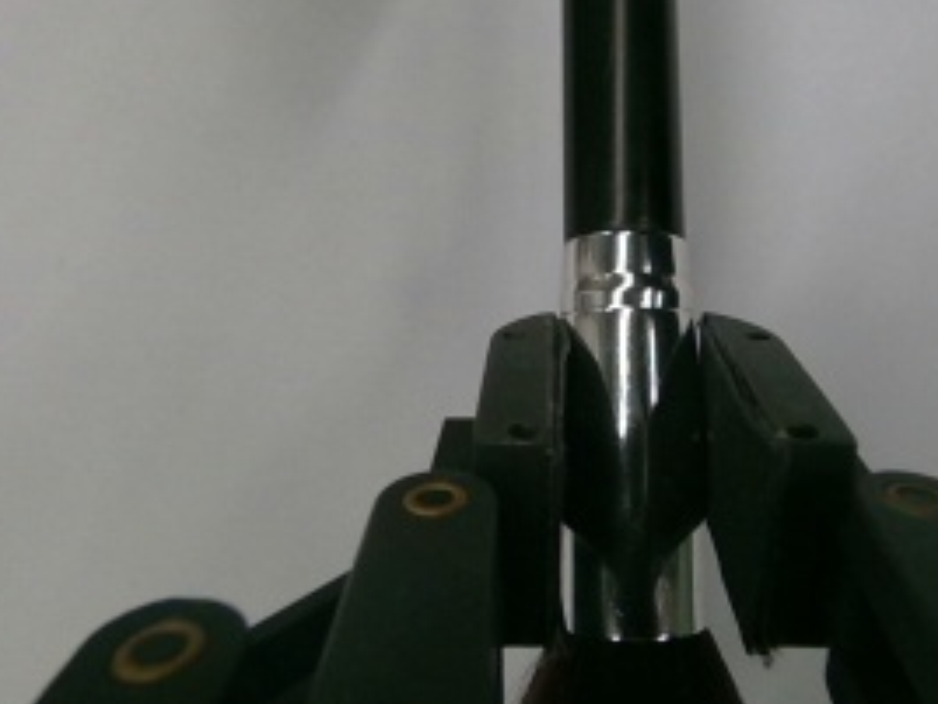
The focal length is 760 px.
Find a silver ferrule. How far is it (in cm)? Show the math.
Location: (624, 306)
Edges: (628, 232), (633, 638)
Apparent size = sqrt((633 - 628)^2 + (638 - 232)^2) = 406 px
Physical size: about 4.5 cm
Distance = focal length * physical size / apparent size = 760 * 4.5 / 406 = 8.4 cm
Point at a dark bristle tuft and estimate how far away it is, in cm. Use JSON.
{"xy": [624, 698], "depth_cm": 7.8}
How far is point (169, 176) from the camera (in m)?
0.171
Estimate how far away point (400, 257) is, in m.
0.161
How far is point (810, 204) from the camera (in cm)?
15.0
